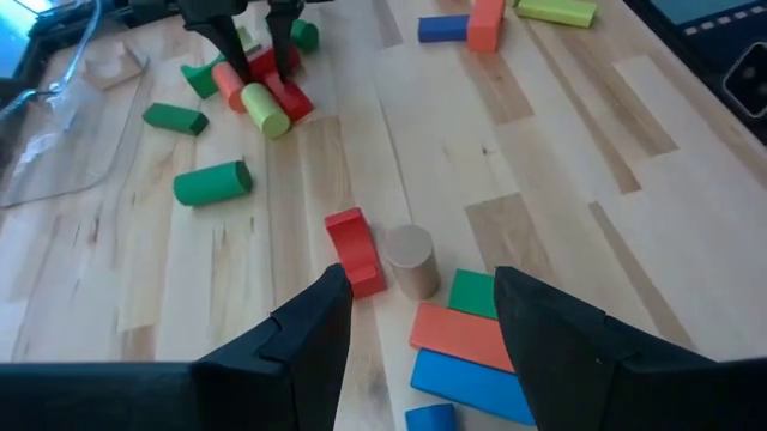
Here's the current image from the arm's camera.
gripper advance to level with the plain wood cylinder: 0.117 metres
the red arch left/right from fingers: 0.033 metres to the left
the red arch depth (from camera): 0.300 metres
